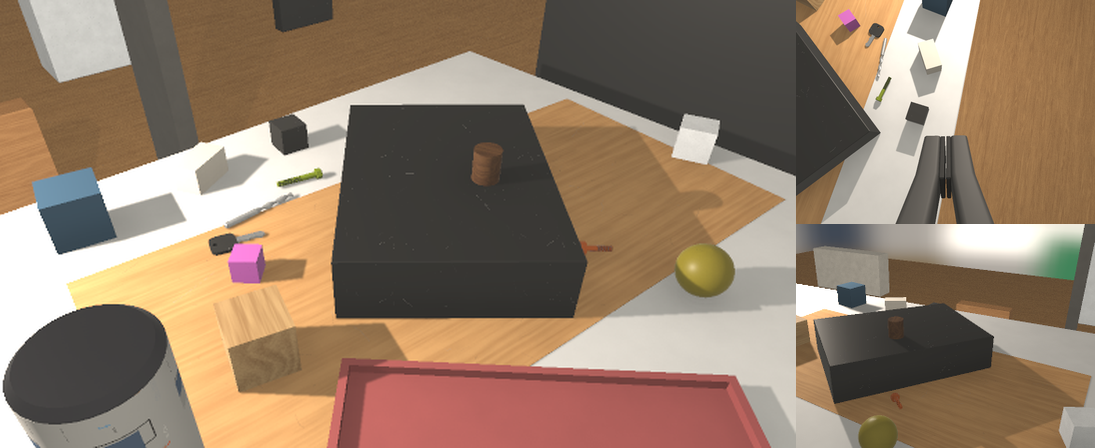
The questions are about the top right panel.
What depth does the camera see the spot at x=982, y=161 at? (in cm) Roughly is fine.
116
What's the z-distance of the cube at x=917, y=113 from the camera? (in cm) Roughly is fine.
32
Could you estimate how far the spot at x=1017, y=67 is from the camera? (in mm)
1252
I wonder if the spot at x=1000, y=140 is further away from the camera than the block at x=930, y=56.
Yes.
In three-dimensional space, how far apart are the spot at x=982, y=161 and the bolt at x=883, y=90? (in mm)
935
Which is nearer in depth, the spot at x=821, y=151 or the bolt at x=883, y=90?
spot at x=821, y=151
